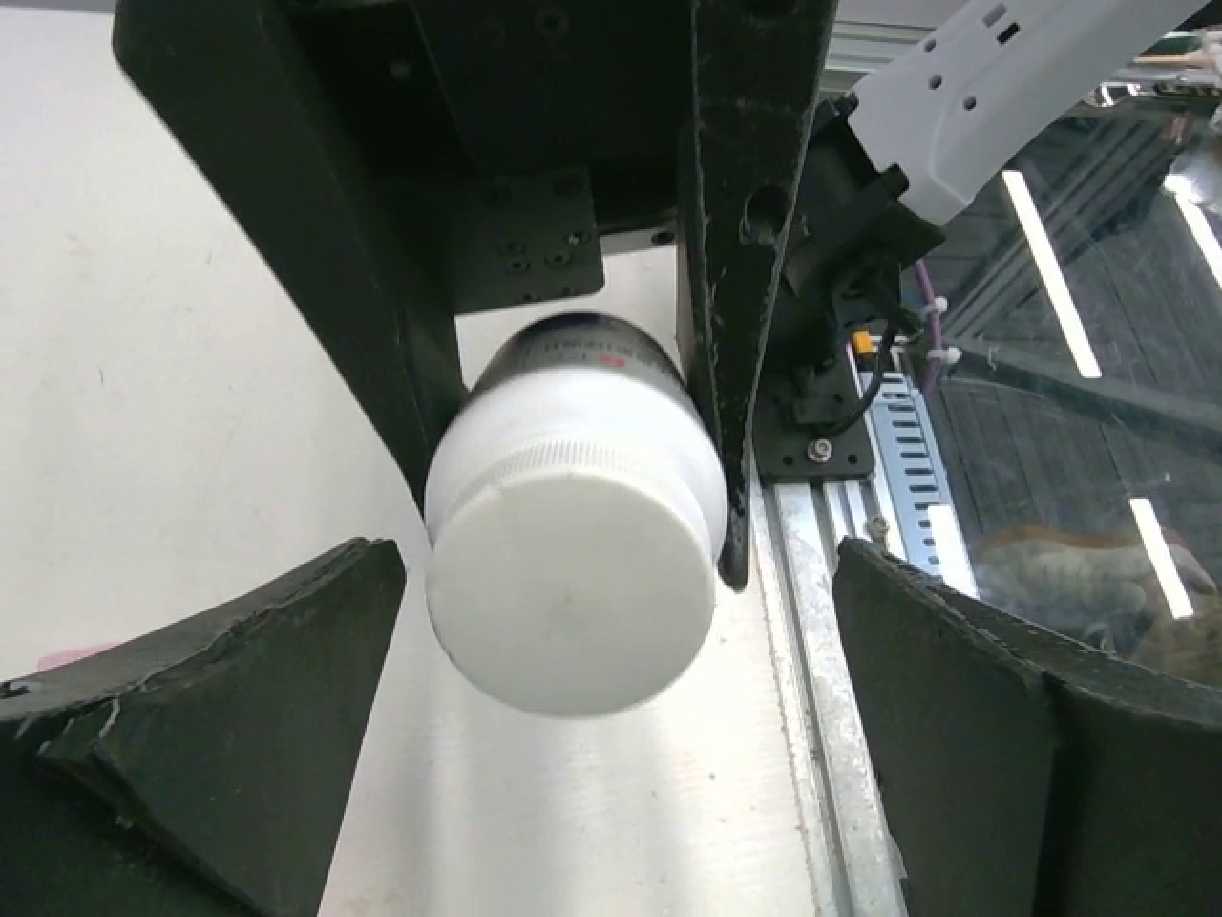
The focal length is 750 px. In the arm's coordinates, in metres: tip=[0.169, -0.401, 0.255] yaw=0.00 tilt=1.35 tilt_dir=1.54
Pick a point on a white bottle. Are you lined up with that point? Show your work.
White bottle: at (575, 495)
Going straight down, the gripper lands at: (612, 556)
Error right in the picture ~ -0.011 m
Error up in the picture ~ -0.010 m (measured parallel to the ground, though from here the point appears above the landing spot)
Picture right, in the arm's axes = (cos(yaw), sin(yaw)) = (cos(0.00), sin(0.00)) = (1.000, 0.000)
Picture up, in the arm's axes = (-sin(yaw), cos(yaw)) = (0.000, 1.000)
Move = error right * picture right + error up * picture up = -0.011 * (1.000, 0.000) + (-0.010) * (0.000, 1.000) = (-0.011, -0.010) m
New position = tip + move = (0.169, -0.401) + (-0.011, -0.010) = (0.158, -0.411) m
Distance to move = sqrt((-0.011)**2 + (-0.010)**2) = 0.015 m
Lined up (within 0.02 m)? 0.015 < 0.02, so yes
